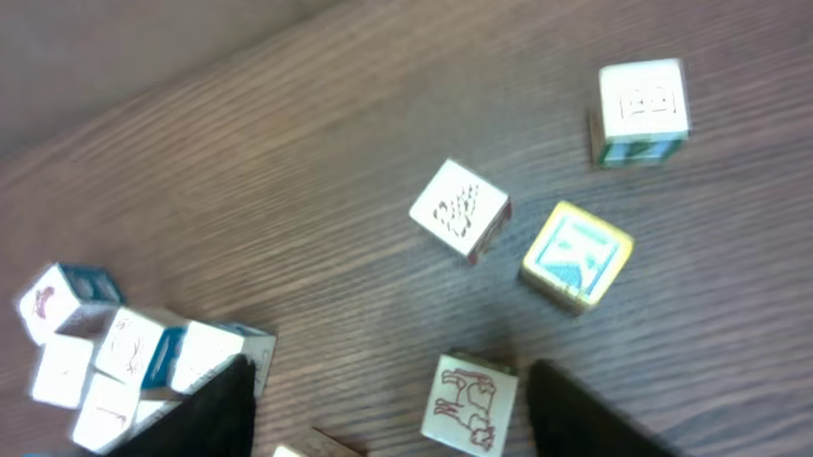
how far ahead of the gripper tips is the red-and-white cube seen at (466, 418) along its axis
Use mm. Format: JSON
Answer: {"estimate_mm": 34}
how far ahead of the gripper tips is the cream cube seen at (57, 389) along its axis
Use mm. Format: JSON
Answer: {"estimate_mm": 75}
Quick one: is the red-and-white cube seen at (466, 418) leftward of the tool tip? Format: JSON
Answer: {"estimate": false}
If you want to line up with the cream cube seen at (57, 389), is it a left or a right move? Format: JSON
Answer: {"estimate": "left"}
